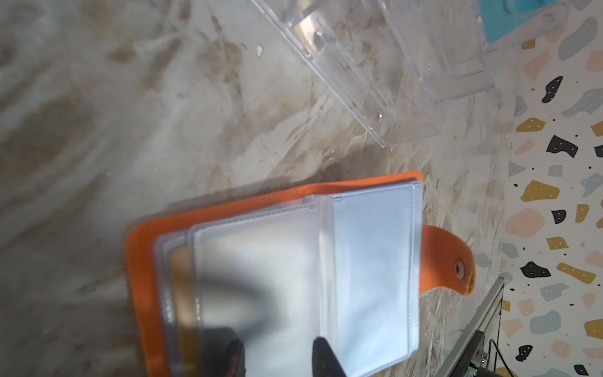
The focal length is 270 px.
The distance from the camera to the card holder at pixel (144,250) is 7.4 centimeters.
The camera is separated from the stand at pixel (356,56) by 15.0 centimeters.
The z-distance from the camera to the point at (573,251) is 56.1 centimeters.
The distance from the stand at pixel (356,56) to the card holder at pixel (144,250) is 13.4 centimeters.
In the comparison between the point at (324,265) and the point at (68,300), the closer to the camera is the point at (68,300).
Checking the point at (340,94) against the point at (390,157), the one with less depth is the point at (340,94).
